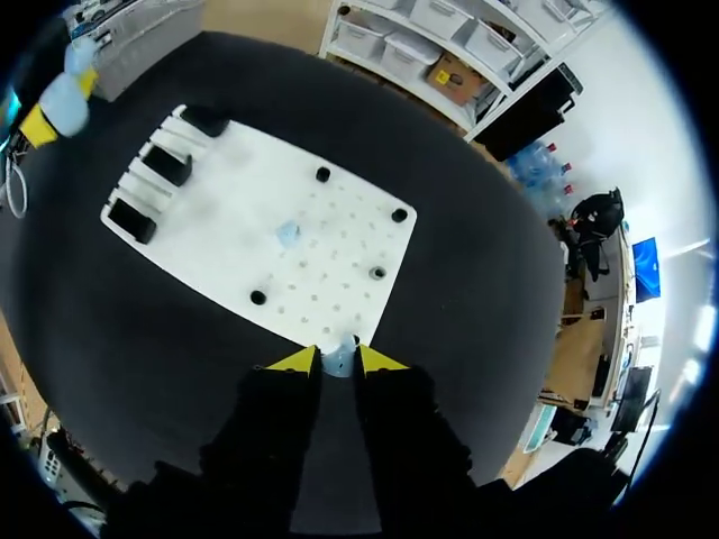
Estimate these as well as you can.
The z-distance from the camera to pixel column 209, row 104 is 19.8 centimeters.
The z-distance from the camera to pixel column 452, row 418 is 20.5 centimeters.
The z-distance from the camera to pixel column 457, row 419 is 20.7 centimeters.
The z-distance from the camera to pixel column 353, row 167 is 22.6 centimeters.
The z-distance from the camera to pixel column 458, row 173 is 26.5 centimeters.
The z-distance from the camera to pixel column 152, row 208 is 16.2 centimeters.
